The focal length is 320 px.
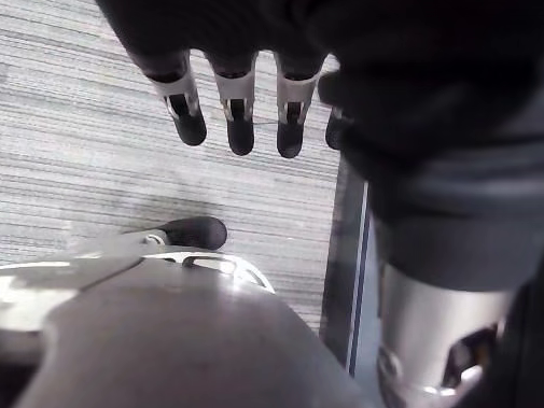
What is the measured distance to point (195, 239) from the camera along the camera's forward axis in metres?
0.580

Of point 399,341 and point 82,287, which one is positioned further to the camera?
point 82,287

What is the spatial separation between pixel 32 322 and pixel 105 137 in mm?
515

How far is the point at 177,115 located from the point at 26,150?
535mm

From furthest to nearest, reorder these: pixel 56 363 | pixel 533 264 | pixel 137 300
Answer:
pixel 137 300 > pixel 56 363 > pixel 533 264

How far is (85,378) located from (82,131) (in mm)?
575

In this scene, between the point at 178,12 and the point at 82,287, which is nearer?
the point at 178,12

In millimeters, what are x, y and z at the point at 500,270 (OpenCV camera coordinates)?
(46, 14, 65)

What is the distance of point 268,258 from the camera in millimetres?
617

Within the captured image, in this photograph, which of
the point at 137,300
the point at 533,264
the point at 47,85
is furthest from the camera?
the point at 47,85

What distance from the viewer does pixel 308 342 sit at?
12.9 centimetres

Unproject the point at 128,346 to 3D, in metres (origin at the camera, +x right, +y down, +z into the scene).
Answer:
(-0.049, 0.049, 0.111)

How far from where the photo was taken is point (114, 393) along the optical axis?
0.297ft

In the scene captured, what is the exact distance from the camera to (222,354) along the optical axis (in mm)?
109

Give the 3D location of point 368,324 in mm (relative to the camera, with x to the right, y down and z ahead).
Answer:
(152, 188, 497)

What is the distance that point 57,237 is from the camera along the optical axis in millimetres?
558

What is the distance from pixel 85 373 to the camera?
9.9 cm

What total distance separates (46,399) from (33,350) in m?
0.033

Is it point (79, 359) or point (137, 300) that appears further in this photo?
point (137, 300)

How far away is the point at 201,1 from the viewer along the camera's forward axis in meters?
0.077

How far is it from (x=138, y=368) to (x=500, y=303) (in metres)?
0.102

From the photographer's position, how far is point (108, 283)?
166 millimetres
